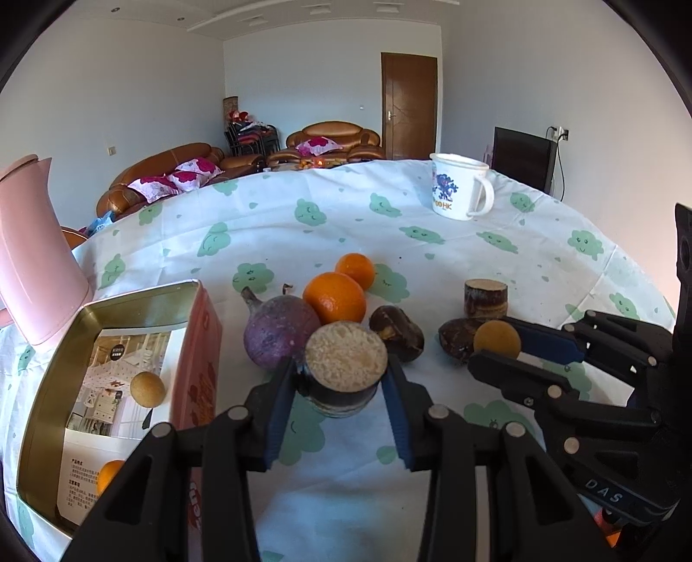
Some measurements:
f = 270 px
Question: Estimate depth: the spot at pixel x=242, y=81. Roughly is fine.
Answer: That's 307 centimetres.

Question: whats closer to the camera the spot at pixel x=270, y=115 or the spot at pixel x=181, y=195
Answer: That's the spot at pixel x=181, y=195.

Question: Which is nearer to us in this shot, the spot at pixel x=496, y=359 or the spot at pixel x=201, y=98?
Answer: Going with the spot at pixel x=496, y=359.

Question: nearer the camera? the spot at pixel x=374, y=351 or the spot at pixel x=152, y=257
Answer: The spot at pixel x=374, y=351, I think.

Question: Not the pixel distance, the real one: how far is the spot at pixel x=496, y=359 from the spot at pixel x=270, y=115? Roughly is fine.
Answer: Roughly 462 centimetres.

